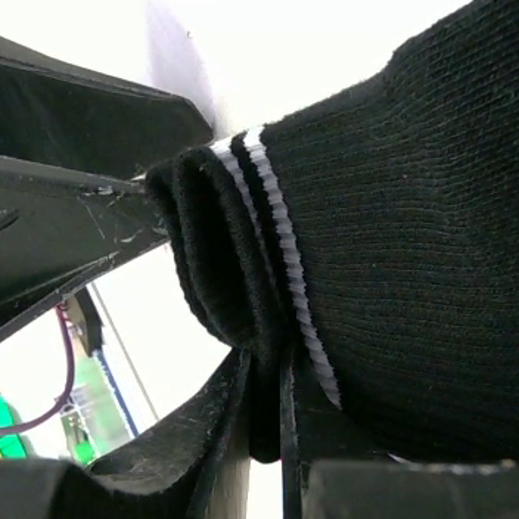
the black fabric ankle sock left or right of hand: Right
